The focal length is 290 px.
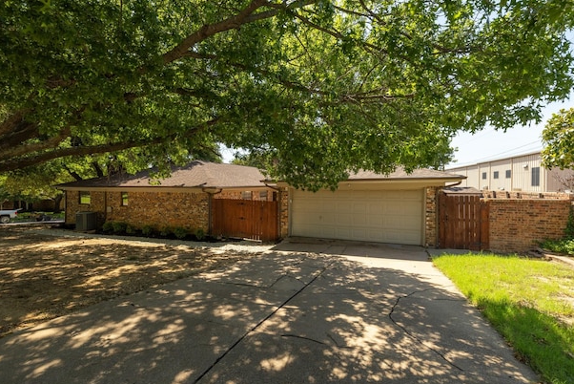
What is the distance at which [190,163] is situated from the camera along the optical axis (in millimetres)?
17084

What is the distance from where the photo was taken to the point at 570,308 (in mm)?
4661

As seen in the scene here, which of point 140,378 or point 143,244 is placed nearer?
point 140,378

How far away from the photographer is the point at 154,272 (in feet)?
23.9

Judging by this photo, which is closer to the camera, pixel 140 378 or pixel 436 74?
pixel 140 378

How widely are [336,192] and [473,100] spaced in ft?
26.2

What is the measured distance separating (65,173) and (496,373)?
976 inches

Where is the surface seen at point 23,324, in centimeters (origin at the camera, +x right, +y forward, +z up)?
(-393, 429, -197)

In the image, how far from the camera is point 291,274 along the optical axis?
7.05m

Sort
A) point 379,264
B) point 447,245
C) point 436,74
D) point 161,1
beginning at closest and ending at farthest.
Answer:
point 436,74
point 161,1
point 379,264
point 447,245

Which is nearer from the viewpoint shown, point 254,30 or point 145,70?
point 145,70

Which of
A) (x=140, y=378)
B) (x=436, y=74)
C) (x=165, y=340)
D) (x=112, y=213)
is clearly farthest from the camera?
(x=112, y=213)

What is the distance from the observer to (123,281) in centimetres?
651

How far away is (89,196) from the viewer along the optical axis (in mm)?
17537

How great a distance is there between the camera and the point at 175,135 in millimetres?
6654

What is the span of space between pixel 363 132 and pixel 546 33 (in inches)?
112

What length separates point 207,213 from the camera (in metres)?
13.1

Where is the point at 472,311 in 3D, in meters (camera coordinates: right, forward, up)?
(3.11, 4.85, -2.00)

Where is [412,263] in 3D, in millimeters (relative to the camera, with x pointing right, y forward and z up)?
(3617, 8328, -2046)

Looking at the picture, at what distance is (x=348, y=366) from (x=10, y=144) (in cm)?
829

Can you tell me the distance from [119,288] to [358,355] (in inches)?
196

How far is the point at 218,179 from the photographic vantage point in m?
14.2

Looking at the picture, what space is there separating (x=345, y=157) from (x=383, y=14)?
2661 millimetres
